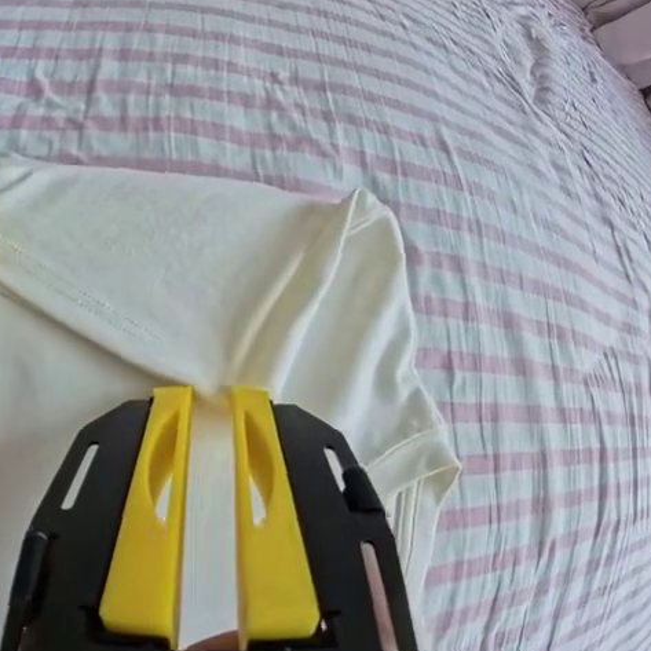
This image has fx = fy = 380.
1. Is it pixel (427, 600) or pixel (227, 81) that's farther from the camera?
pixel (227, 81)
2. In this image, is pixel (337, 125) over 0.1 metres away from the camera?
yes
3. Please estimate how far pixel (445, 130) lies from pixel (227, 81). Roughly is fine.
0.19 metres
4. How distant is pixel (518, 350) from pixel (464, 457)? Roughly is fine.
0.10 metres
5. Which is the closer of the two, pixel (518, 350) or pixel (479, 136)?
pixel (518, 350)
